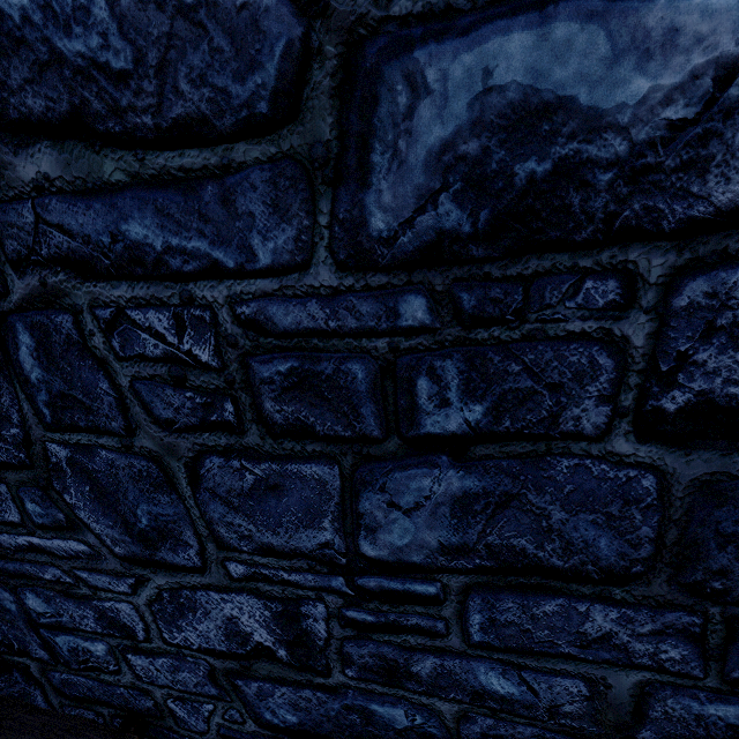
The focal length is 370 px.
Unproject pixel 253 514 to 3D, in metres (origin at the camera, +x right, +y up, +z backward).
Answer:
(-0.53, -0.66, -1.69)

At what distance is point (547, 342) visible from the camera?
115cm

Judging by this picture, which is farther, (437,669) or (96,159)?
(437,669)

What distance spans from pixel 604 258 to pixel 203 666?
116 inches

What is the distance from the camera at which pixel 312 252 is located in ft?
3.98

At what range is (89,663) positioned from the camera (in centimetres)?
253

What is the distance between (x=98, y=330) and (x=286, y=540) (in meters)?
1.21

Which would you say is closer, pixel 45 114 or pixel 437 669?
pixel 45 114

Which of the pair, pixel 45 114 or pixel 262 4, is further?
pixel 45 114

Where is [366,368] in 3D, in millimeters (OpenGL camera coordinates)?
(-10, 2, -1316)

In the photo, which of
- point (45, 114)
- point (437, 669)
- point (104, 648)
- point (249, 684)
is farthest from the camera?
point (104, 648)

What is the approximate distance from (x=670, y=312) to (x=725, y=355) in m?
0.21

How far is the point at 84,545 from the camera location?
2.06m

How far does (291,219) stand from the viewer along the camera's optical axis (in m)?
1.19

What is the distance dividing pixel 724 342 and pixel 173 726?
12.6 ft

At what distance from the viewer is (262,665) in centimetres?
210

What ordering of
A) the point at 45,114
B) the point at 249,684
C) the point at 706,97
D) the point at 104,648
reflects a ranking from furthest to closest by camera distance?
the point at 104,648 → the point at 249,684 → the point at 45,114 → the point at 706,97

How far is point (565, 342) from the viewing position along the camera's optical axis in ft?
3.75

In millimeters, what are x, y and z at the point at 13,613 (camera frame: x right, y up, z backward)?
(-2425, -1663, -2516)

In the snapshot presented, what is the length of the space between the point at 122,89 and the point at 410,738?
321cm

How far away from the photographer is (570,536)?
1379 millimetres

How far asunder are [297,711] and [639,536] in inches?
85.8

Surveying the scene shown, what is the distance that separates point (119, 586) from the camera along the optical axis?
83.7 inches
